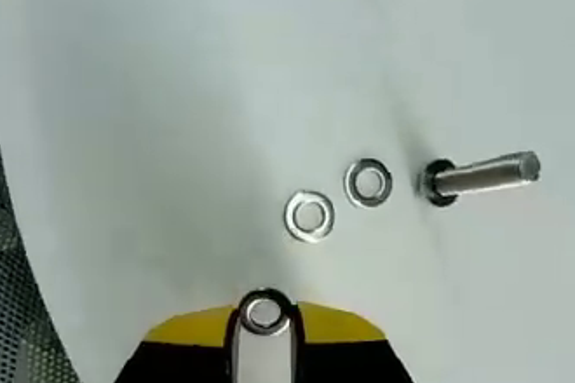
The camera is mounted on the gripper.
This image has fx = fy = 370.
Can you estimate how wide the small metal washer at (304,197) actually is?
1.9 cm
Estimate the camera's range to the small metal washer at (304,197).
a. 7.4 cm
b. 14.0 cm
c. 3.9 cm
b. 14.0 cm
